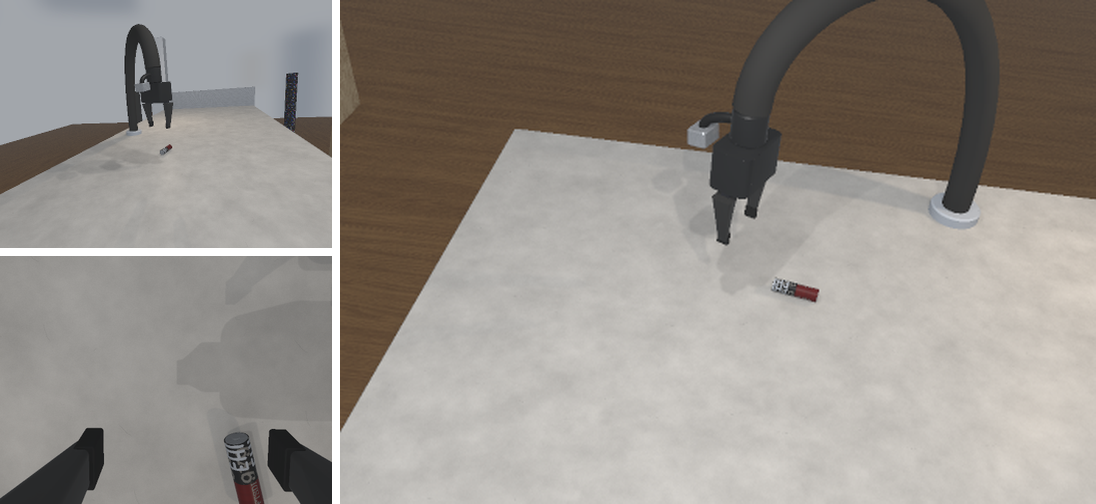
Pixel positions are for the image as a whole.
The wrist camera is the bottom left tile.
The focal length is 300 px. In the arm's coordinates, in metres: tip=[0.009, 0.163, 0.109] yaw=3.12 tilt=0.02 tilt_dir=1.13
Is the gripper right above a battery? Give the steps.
Battery: pixel (244, 474)
Where the gripper would land: (176, 374)
Error right in the image ≈ 0.056 m
Error up in the image ≈ -0.077 m
Image right, in the arm's axes = (cos(yaw), sin(yaw)) = (cos(3.12), sin(3.12)) = (-1.000, 0.022)
Image up, in the arm's axes = (-sin(yaw), cos(yaw)) = (-0.022, -1.000)
Move = error right · image right + error up · image up = 0.056 · (-1.000, 0.022) + (-0.077) · (-0.022, -1.000) = (-0.054, 0.078) m
Goal = tip + move = (0.009, 0.163) + (-0.054, 0.078) = (-0.045, 0.241) m
Distance to move = √((-0.054)² + 0.078²) = 0.095 m
Lined up (within 0.02 m)? 0.095 ≥ 0.02, so no
